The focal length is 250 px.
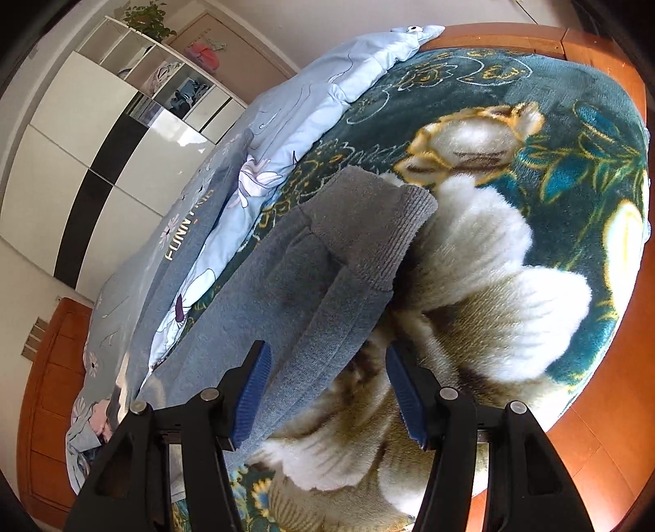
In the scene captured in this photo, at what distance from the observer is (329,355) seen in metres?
0.12

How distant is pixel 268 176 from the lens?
269mm

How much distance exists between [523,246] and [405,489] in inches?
5.06

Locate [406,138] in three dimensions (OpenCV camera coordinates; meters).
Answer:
(0.064, -0.113, 0.168)

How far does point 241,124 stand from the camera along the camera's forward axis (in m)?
0.86

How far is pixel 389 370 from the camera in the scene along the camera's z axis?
98 millimetres

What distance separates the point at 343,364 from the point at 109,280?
1.96m

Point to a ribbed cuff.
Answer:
(377, 228)

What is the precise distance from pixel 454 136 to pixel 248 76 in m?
3.46

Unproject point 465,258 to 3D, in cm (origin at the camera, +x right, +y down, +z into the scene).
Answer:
(6.9, -1.1, 11.0)

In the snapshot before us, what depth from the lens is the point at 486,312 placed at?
0.311 feet

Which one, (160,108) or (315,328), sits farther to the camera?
(160,108)

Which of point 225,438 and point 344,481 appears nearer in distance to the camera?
point 225,438

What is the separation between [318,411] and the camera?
13.1 cm

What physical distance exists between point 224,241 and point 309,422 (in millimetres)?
231

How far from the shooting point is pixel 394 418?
0.10 metres

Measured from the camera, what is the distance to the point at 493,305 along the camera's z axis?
9.4cm

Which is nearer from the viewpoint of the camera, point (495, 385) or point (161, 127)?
point (495, 385)

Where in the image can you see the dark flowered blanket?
(573,143)
